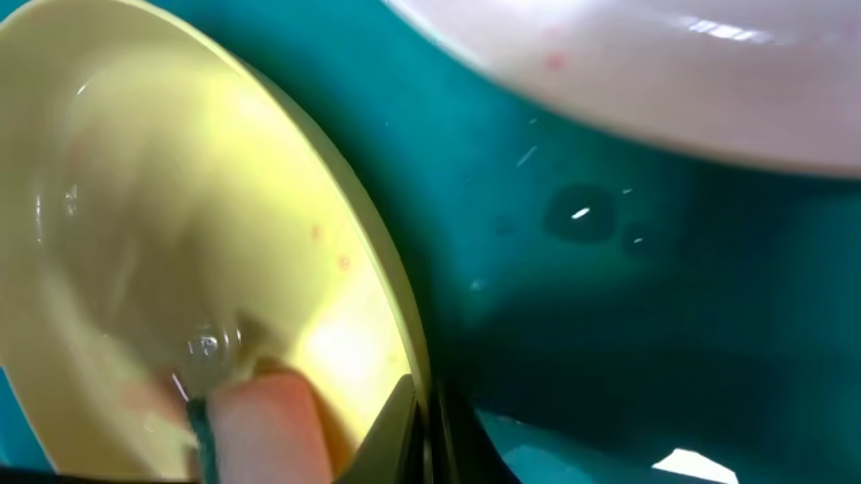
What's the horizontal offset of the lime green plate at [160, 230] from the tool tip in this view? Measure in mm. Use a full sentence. The left-right offset of the lime green plate at [160, 230] with respect to the end effector is 88 mm to the left.
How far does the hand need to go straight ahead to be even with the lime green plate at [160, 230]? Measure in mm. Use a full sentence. Along the tool axis, the lime green plate at [160, 230] sits beyond the tool tip by 59 mm.
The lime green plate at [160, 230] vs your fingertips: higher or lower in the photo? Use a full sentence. In the photo, the lime green plate at [160, 230] appears higher than the fingertips.
